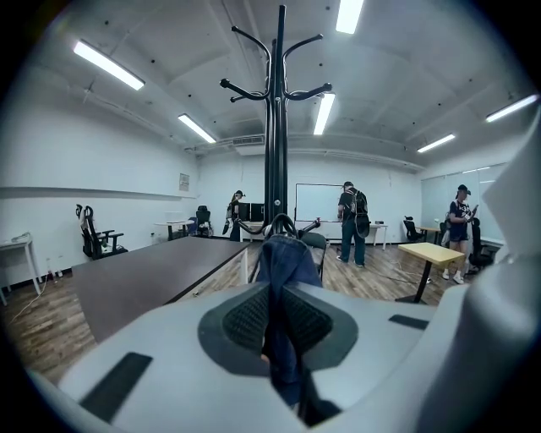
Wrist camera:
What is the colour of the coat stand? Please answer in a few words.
Black
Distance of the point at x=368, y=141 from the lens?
~285 cm.
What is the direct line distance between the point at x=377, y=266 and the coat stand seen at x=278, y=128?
~290 cm.
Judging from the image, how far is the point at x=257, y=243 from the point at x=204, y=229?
~176 cm.
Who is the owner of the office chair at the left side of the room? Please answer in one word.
Unknown
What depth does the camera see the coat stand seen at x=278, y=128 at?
~24 cm.
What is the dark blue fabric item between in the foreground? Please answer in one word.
Jaws
